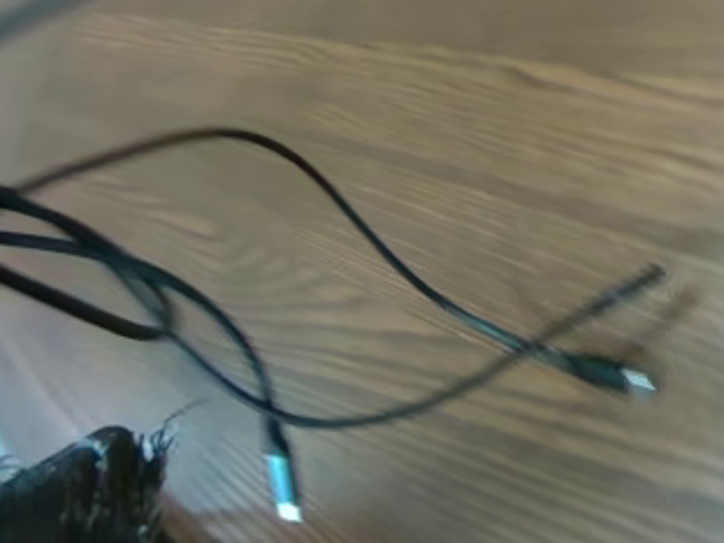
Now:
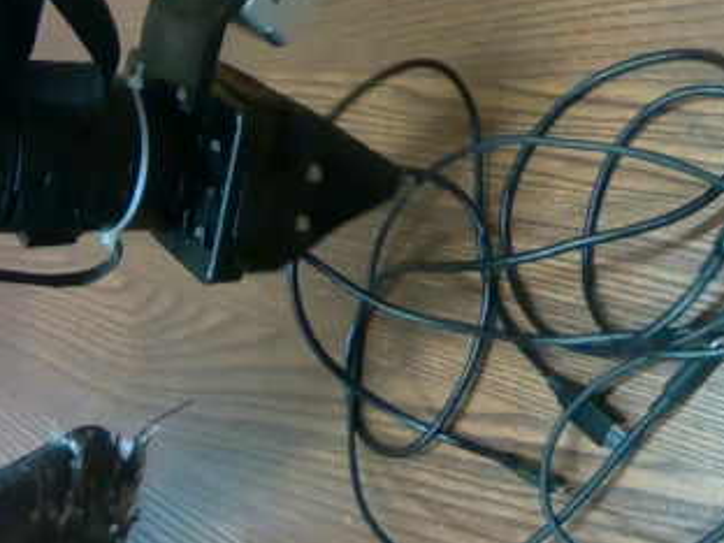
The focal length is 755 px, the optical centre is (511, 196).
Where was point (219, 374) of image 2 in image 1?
[304, 331]
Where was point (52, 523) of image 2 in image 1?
on the gripper
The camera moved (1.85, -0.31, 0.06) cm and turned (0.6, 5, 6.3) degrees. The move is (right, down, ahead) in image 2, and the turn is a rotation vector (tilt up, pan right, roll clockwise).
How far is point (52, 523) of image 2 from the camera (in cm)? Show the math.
Match in image 1: it moves with the camera, so can't triangulate
Estimated depth: about 7.5 cm
